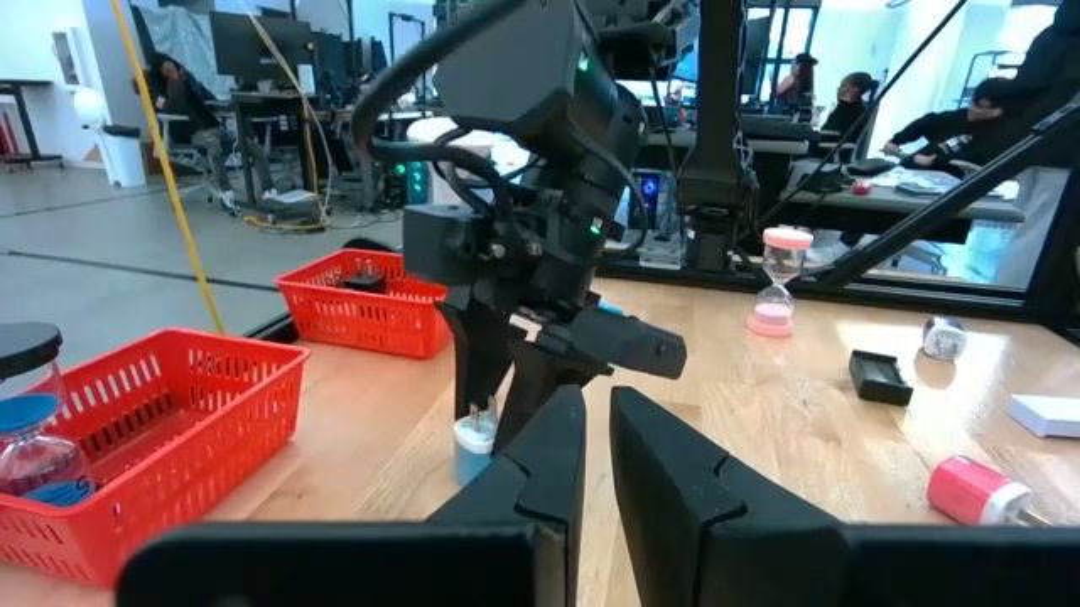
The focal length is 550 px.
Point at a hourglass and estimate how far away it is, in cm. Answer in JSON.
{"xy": [770, 321], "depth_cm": 52.5}
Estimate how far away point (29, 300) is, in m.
2.609
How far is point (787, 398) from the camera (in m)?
0.420
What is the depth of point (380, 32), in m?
4.264
